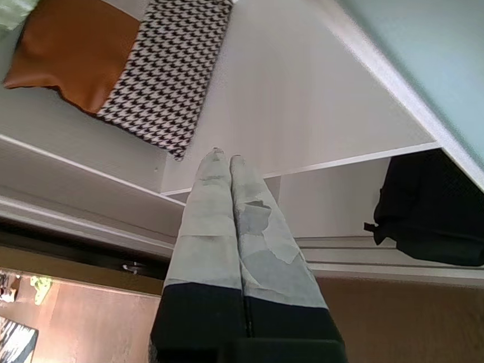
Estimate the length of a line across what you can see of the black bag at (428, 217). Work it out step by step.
Actual size: about 26.9 cm
Edge pixels: (386, 173), (476, 266)
Size in pixels = sqrt((476 - 386)^2 + (266 - 173)^2) = 129 px
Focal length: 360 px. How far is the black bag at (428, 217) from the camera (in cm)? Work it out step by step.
Distance = focal length * actual size / size in pixels = 360 * 26.9 / 129 = 75.1 cm
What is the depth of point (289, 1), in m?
0.751
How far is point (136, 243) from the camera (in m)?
0.871
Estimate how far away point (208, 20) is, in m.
0.798
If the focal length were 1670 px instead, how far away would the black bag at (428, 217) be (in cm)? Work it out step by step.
Distance = focal length * actual size / size in pixels = 1670 * 26.9 / 129 = 348.2 cm
